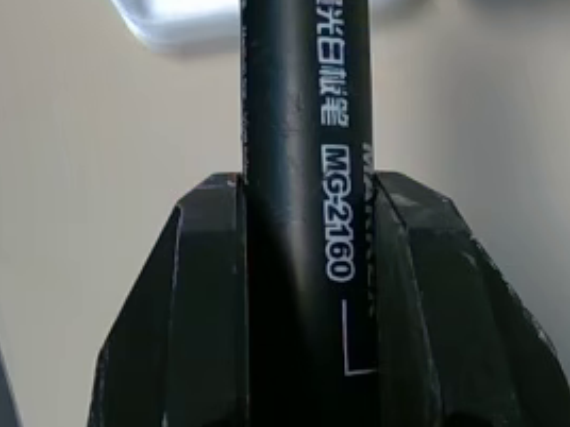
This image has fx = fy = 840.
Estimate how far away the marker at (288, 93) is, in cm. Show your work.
Physical size ~ 1.7 cm
Edges: (244, 95), (369, 91)
Apparent size = sqrt((369 - 244)**2 + (95 - 91)**2) = 125 px
Distance = focal length * physical size / apparent size = 840 * 1.7 / 125 = 11.4 cm
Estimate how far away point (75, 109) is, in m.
0.249
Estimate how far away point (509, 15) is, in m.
0.231
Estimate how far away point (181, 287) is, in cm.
9.2
